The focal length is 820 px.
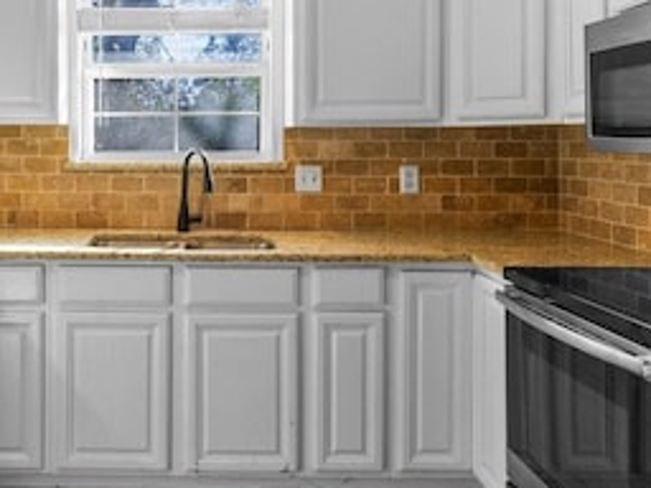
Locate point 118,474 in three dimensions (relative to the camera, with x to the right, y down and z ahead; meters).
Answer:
(-0.74, 0.80, 2.91)

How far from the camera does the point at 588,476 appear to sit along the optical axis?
216 centimetres

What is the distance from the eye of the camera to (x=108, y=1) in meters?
3.45

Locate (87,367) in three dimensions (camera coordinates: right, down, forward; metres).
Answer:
(-0.83, 0.43, 2.84)

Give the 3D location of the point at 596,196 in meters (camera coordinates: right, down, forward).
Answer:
(1.01, -0.20, 3.40)

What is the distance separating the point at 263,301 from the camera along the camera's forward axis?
9.50ft

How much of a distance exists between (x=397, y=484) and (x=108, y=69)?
2022 mm

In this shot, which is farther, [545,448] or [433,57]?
[433,57]

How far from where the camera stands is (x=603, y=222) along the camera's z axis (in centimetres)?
333

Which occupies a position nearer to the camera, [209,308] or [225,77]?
[209,308]

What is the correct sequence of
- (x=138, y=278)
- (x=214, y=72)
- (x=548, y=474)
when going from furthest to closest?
(x=214, y=72) → (x=138, y=278) → (x=548, y=474)

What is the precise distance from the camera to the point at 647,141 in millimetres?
2270

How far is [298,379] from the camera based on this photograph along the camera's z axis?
2.95m

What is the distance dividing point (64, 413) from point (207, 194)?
42.9 inches

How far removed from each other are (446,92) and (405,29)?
29 cm

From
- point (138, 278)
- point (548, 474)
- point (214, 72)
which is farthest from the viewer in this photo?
point (214, 72)

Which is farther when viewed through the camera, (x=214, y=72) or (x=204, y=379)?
(x=214, y=72)

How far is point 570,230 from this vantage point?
11.8 ft

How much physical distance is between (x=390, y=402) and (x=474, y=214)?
1.02 metres

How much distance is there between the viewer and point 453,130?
3.62 metres

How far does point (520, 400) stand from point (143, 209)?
5.52ft

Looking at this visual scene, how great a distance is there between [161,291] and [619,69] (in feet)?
5.16

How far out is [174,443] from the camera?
2.92 m
